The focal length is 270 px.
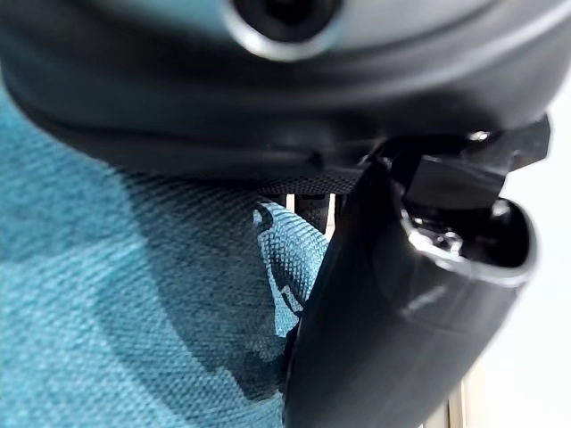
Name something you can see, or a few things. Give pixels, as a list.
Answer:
- teal weave (134, 339)

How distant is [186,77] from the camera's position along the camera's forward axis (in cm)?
4.7

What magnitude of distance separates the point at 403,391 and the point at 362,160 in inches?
2.25

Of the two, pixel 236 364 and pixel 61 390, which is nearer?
pixel 61 390

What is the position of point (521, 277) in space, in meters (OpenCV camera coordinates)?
(0.043, 0.010, 0.052)

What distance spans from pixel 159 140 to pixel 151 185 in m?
0.012

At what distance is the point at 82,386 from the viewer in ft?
0.168

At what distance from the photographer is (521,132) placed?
0.061m

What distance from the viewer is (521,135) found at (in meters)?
0.061

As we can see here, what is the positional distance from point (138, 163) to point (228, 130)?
2.3 cm

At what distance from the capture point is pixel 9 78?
4.7 cm

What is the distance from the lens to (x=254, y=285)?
79 mm

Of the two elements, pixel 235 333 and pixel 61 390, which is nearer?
pixel 61 390

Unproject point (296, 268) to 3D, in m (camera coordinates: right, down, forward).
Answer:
(-0.001, 0.015, 0.092)

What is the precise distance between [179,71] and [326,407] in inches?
3.37

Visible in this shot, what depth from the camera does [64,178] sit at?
0.054 meters

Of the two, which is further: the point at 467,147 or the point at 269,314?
the point at 269,314

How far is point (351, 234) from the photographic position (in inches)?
2.55
